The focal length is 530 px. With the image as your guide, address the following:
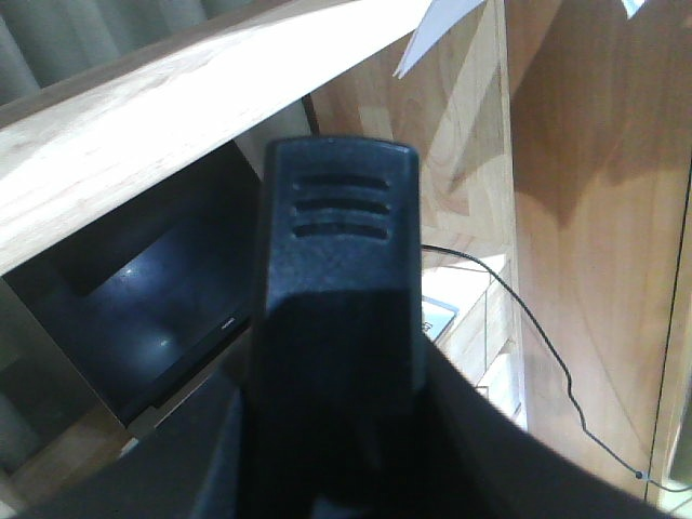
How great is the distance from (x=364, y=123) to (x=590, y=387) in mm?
569

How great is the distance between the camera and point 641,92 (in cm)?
60.8

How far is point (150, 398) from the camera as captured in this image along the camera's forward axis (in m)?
0.62

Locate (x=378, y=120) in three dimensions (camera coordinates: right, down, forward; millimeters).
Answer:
(62, -168, 757)

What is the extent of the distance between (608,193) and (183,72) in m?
0.57

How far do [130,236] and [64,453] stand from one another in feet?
0.82

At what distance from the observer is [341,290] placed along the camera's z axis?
0.10 metres

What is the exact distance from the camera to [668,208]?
663 mm

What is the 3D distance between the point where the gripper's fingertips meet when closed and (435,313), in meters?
0.55

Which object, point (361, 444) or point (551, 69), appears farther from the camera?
point (551, 69)

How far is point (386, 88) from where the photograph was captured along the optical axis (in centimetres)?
71.9

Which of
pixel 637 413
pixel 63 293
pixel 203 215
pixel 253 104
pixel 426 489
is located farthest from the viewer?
pixel 637 413

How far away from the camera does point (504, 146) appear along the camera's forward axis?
64.6 centimetres

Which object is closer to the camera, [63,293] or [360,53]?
[360,53]

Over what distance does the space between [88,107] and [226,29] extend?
4.82 inches

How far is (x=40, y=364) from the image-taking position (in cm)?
64.1

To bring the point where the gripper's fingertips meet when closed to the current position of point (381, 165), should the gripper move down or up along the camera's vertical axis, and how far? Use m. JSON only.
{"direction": "up", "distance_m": 0.044}

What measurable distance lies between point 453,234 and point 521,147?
15.0 centimetres

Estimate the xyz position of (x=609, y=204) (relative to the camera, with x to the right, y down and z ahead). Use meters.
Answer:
(0.359, -0.045, 0.709)

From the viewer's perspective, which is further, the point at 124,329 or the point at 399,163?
the point at 124,329

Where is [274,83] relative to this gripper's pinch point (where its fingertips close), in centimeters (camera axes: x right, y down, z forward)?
(-3.9, -13.0, 22.6)

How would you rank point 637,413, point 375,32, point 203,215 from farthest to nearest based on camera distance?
1. point 637,413
2. point 203,215
3. point 375,32

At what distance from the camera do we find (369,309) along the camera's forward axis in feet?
0.31

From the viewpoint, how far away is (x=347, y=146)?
102 millimetres

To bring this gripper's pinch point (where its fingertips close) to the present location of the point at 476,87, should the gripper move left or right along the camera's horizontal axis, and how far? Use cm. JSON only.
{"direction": "right", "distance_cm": 16.4}

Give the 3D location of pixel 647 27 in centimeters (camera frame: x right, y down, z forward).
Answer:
(32.9, -22.4, 57.0)

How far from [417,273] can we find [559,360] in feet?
2.75
